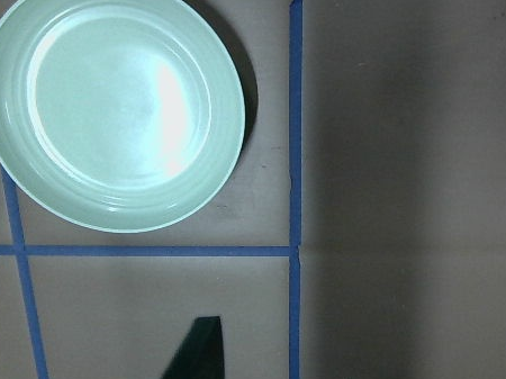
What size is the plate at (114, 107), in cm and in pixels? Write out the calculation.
Physical span ≈ 19.9 cm
Edge pixels: (14, 5), (208, 199)
Apparent span = √((208 - 14)² + (199 - 5)²) = 274 px
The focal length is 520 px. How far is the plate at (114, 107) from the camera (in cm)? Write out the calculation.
Depth = focal length × physical span / apparent span = 520 × 19.9 / 274 = 37.8 cm
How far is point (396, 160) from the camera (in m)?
0.44
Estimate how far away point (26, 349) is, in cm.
48.3
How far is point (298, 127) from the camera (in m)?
0.43
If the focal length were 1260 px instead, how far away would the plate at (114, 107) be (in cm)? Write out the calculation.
Depth = focal length × physical span / apparent span = 1260 × 19.9 / 274 = 91.5 cm
